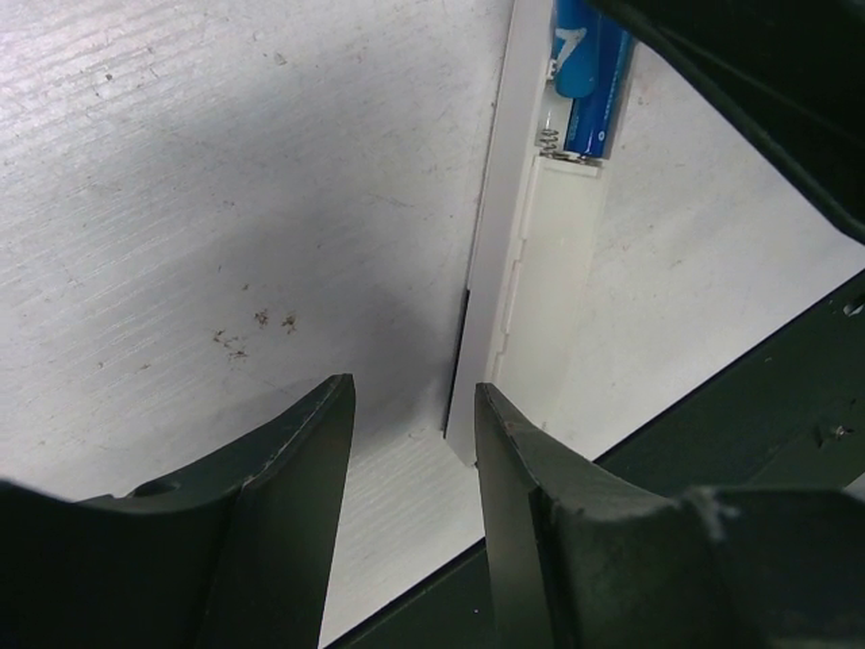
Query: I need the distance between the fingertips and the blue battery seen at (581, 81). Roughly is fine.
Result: 92mm.
